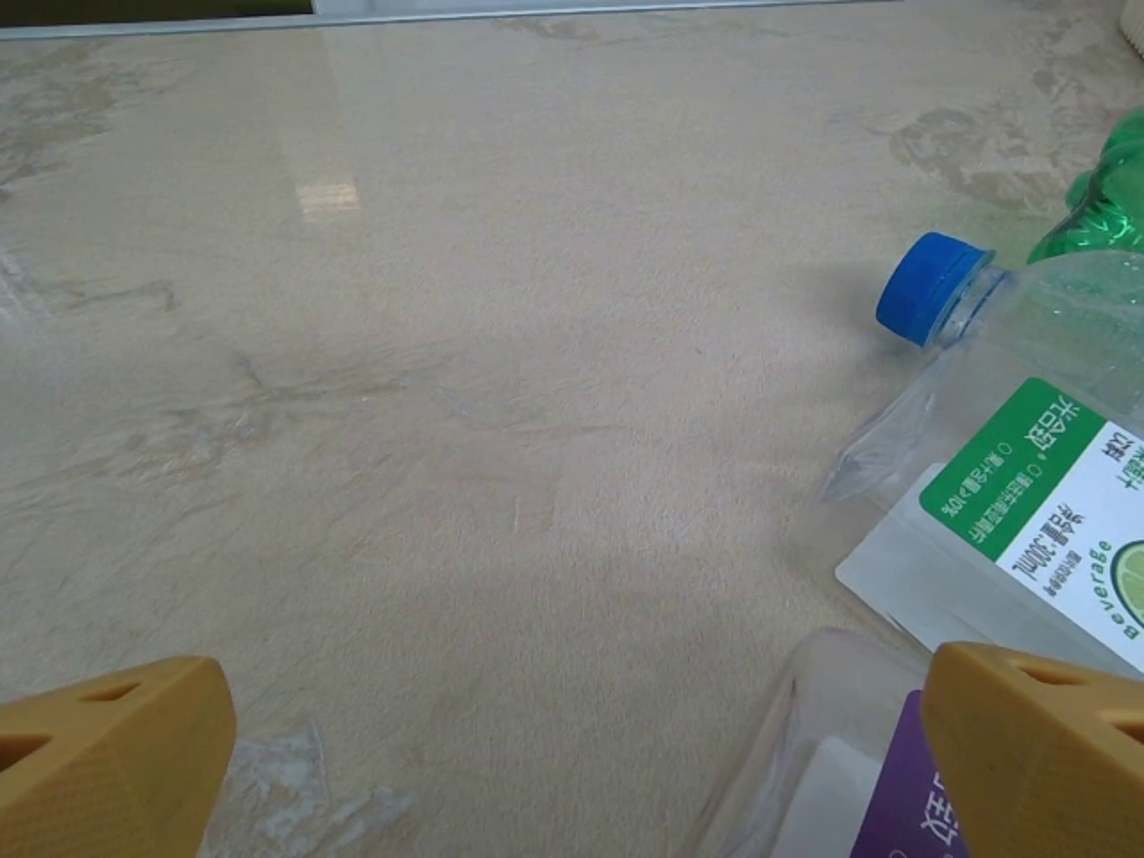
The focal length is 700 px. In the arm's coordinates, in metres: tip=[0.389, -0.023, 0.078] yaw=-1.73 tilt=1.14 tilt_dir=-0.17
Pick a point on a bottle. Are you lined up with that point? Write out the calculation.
Bottle: pixel (1023, 510)
Going straight down, the gripper lands at: (563, 785)
Gap right in the picture ≈ 0.090 m
Gap up in the picture ≈ 0.041 m
Picture right, in the arm's axes = (cos(yaw), sin(yaw)) = (cos(-1.73), sin(-1.73)) = (-0.159, -0.987)
Picture up, in the arm's axes = (-sin(yaw), cos(yaw)) = (0.987, -0.159)
Move = gap right × picture right + gap up × picture up = 0.090 × (-0.159, -0.987) + 0.041 × (0.987, -0.159) = (0.026, -0.095) m
Goal = tip + move = (0.389, -0.023) + (0.026, -0.095) = (0.415, -0.118) m
Distance to move = √(0.026² + (-0.095)²) = 0.098 m
Lined up (within 0.02 m)? 0.098 ≥ 0.02, so no
